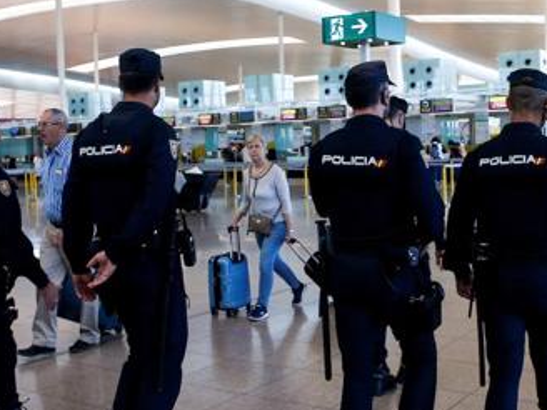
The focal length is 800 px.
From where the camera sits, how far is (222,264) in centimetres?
706

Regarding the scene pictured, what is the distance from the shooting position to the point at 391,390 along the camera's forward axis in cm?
473

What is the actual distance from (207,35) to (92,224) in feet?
106

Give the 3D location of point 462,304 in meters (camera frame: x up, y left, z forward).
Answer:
(-0.92, -1.75, 7.31)

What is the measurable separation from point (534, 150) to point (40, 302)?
13.6 ft

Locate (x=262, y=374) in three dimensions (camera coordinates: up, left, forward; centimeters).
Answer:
(-111, 7, 528)

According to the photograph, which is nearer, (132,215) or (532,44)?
(132,215)

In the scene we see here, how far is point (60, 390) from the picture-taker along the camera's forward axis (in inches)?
201

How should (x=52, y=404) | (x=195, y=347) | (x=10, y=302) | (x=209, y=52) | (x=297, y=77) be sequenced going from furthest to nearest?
(x=297, y=77), (x=209, y=52), (x=195, y=347), (x=52, y=404), (x=10, y=302)

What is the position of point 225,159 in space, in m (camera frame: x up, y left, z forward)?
(1.36, 1.39, 23.71)

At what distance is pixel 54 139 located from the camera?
18.6 feet

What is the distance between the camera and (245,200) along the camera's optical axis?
7185mm

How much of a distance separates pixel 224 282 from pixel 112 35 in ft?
96.4

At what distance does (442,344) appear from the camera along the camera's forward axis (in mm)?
5861

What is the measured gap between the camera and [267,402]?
4.69m

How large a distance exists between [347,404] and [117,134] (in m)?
1.43

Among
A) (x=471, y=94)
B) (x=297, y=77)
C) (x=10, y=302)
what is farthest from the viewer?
(x=297, y=77)

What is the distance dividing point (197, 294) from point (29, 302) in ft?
5.76

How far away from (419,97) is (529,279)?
14181 mm

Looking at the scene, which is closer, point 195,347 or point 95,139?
point 95,139

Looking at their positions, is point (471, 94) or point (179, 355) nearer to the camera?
point (179, 355)

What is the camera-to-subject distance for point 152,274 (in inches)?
130

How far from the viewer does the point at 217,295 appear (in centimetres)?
714
